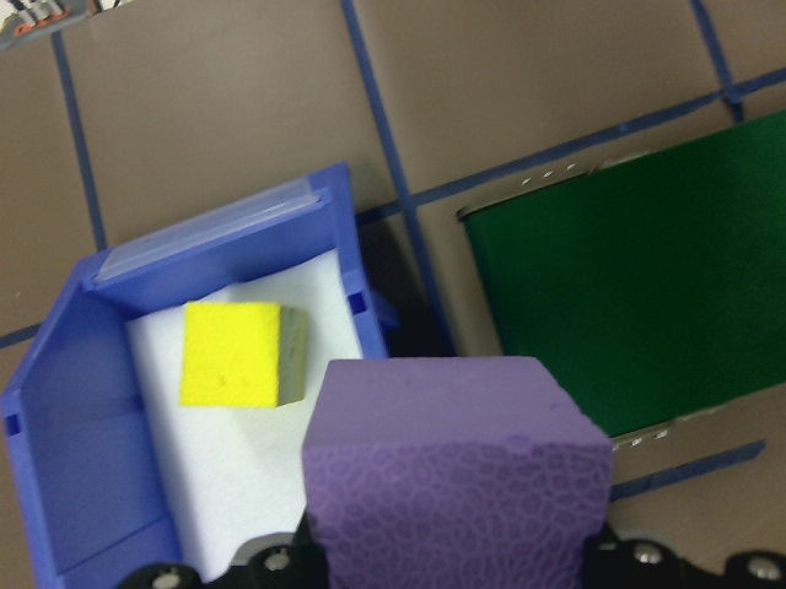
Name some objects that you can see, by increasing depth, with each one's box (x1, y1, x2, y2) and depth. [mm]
- blue plastic bin: [2, 164, 387, 589], 326 mm
- green board: [464, 113, 786, 436], 330 mm
- yellow block: [181, 303, 281, 407], 333 mm

